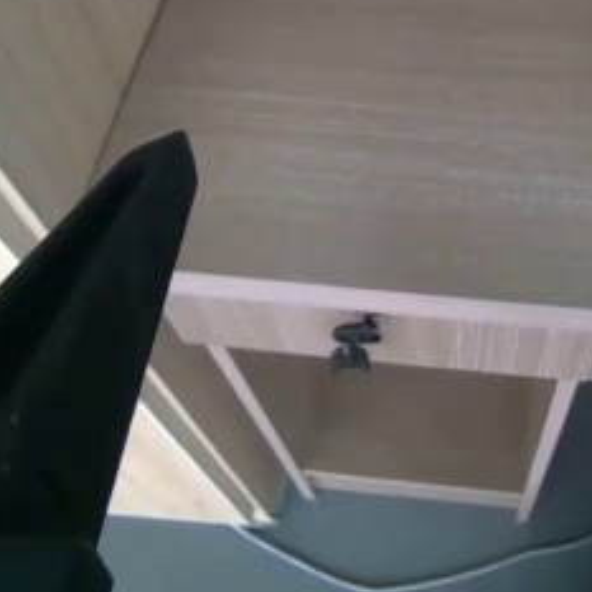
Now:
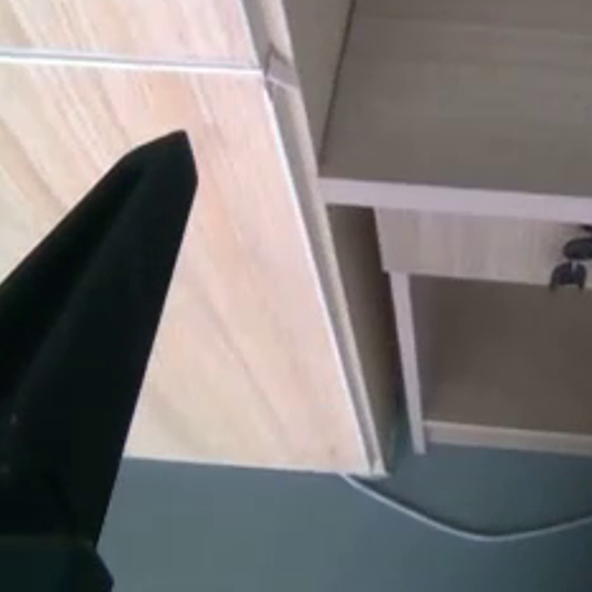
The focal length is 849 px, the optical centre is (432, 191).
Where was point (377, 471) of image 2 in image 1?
[260, 519]
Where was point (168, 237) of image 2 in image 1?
on the gripper
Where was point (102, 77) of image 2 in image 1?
out of view
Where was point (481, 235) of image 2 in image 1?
[259, 314]
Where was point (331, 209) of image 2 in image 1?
hidden
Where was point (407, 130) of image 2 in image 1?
hidden
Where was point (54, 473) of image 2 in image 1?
on the gripper
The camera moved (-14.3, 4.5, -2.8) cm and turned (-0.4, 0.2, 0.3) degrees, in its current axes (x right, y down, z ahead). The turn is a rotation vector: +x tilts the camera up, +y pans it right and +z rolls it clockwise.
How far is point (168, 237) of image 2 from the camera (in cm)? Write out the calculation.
In image 1: it moves with the camera, so can't triangulate
Depth by eye ≈ 12.3 cm
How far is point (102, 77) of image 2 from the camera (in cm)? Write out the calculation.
In image 1: out of view, so can't triangulate
Depth by eye ≈ 41.9 cm
